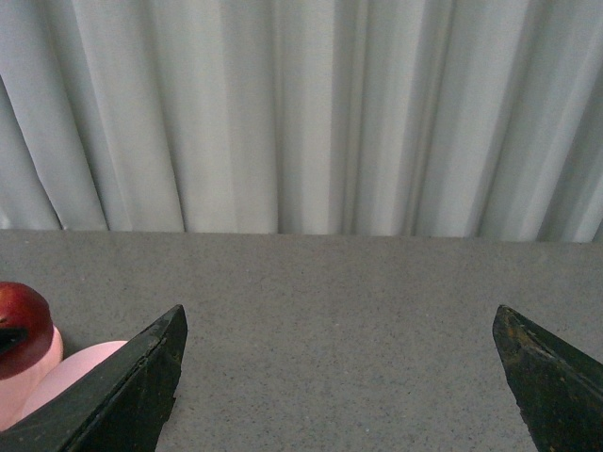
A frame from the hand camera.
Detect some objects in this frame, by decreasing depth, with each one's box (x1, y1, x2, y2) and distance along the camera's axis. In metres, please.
1. gray curtain: [0, 0, 603, 242]; 0.603 m
2. pink plate: [23, 341, 127, 417]; 0.382 m

